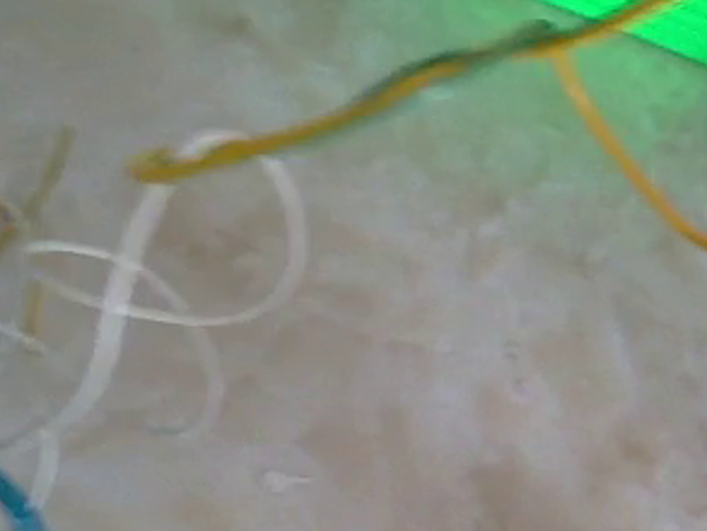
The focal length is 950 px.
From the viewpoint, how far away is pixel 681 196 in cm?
48.9

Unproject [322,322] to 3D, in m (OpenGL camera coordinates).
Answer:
(-0.009, -0.018, -0.294)

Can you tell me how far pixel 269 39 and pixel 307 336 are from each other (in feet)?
0.354

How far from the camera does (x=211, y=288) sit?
0.899 ft

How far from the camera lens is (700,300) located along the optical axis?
45.3 cm

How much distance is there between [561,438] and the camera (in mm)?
340

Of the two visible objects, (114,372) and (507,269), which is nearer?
(114,372)

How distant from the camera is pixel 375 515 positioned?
10.72 inches

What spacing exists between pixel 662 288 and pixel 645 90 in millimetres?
129

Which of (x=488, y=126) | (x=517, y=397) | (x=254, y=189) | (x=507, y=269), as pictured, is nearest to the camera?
(x=254, y=189)

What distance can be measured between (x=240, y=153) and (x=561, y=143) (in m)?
0.181

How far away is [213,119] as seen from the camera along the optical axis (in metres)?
0.304

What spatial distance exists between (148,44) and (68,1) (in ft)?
0.078

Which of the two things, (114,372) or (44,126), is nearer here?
(114,372)

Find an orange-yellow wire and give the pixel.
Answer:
[573,42]

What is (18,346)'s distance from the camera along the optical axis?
23.2 centimetres

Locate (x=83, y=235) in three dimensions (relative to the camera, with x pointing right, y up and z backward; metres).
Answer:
(-0.068, 0.007, -0.257)

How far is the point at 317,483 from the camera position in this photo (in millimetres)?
265
